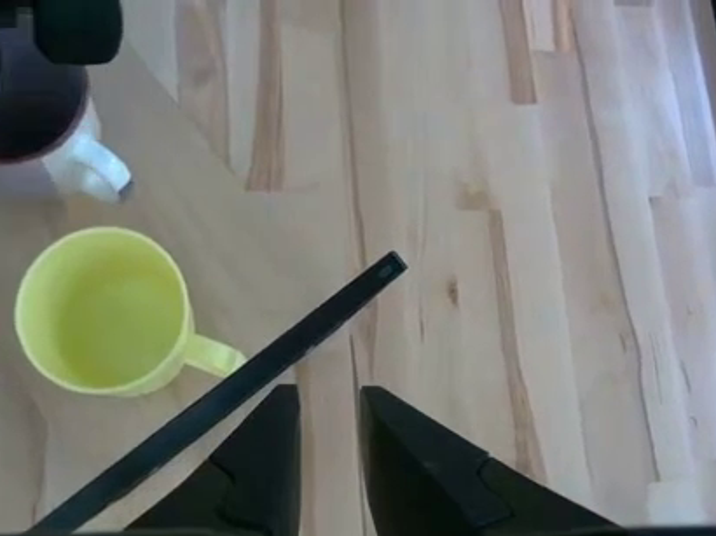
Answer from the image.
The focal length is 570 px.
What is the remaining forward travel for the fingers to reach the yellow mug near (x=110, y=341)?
236 millimetres.
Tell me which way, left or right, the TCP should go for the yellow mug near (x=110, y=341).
Left.
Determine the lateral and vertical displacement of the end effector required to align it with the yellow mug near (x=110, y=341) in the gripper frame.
Left: 126 millimetres, then down: 88 millimetres.
